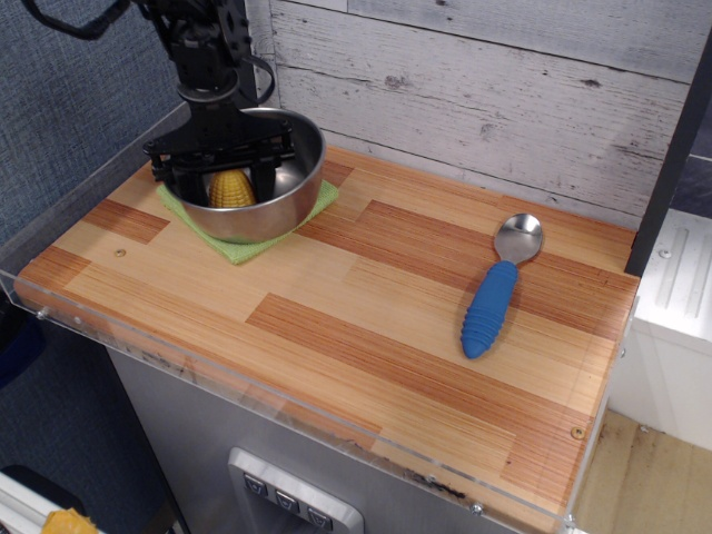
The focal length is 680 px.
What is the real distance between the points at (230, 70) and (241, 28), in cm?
2.8
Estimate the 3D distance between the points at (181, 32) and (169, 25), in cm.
1.3
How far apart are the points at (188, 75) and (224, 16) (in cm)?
5.1
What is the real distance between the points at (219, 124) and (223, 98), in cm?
2.6
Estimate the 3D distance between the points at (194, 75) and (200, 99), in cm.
1.5
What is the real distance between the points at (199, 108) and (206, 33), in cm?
4.8
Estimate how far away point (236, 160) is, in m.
0.482
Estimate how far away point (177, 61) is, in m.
0.412
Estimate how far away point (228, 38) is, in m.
0.397
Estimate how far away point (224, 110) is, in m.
0.440
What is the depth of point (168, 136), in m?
0.467
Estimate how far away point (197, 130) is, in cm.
44.7
